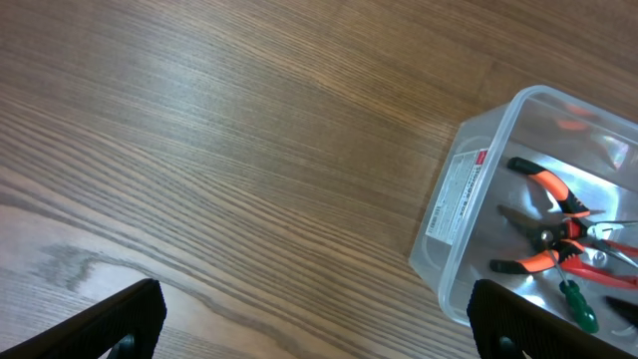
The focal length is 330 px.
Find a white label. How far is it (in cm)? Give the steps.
Location: (466, 166)
Edge pixels: (438, 240), (471, 152)
Size in the image = √((471 − 438)² + (240 − 152)²) = 94 px
Real size ≈ 7.8 cm
Depth = focal length × real size / size in the image = 330 × 7.8 / 94 = 27.4 cm
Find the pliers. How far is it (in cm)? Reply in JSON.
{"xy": [576, 233], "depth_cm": 31.9}
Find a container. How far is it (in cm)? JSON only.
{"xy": [585, 140], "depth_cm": 34.1}
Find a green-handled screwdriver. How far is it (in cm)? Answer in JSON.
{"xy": [583, 314], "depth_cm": 32.8}
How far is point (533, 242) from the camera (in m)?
0.338
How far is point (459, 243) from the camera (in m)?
0.230
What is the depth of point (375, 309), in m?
0.329
